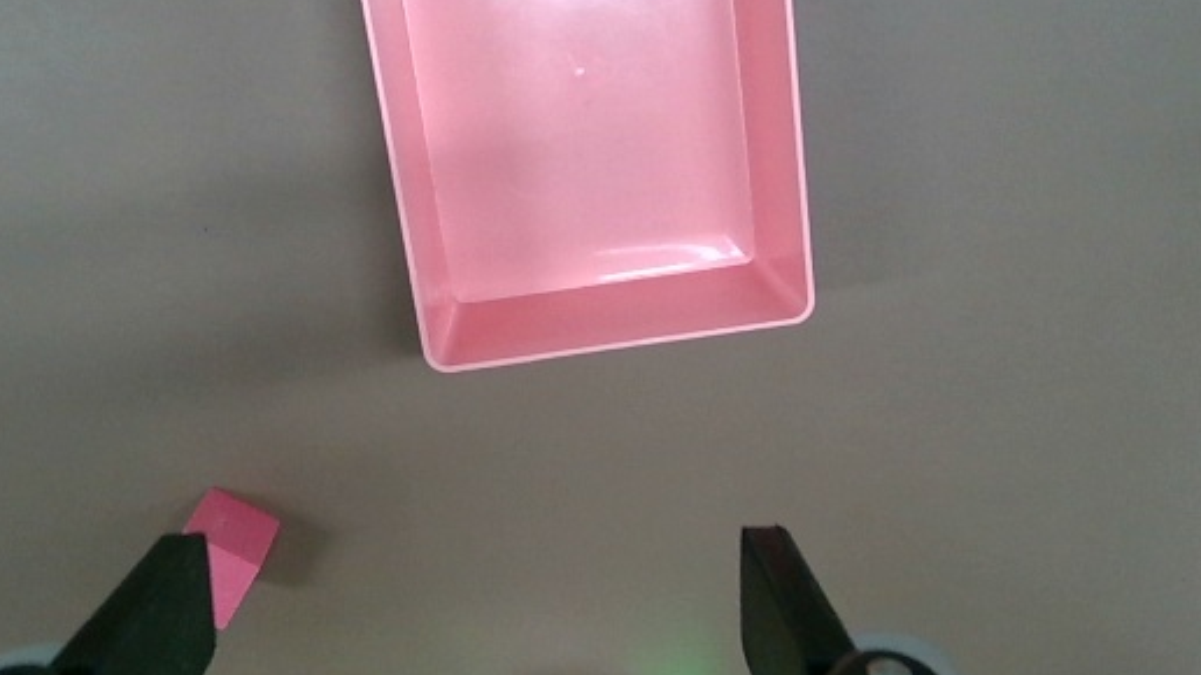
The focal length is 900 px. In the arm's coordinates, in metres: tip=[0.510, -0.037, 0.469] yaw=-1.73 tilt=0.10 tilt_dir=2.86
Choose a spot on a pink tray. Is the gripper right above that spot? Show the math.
Pink tray: pixel (787, 45)
Where the gripper would land: (521, 152)
Error right in the picture ≈ 0.154 m
Error up in the picture ≈ 0.075 m
Picture right, in the arm's axes = (cos(yaw), sin(yaw)) = (cos(-1.73), sin(-1.73)) = (-0.159, -0.987)
Picture up, in the arm's axes = (-sin(yaw), cos(yaw)) = (0.987, -0.159)
Move = error right · picture right + error up · picture up = 0.154 · (-0.159, -0.987) + 0.075 · (0.987, -0.159) = (0.050, -0.164) m
New position = tip + move = (0.510, -0.037) + (0.050, -0.164) = (0.560, -0.201) m
Length of the move = √(0.050² + (-0.164)²) = 0.171 m
Lined up (within 0.02 m)? 0.171 ≥ 0.02, so no
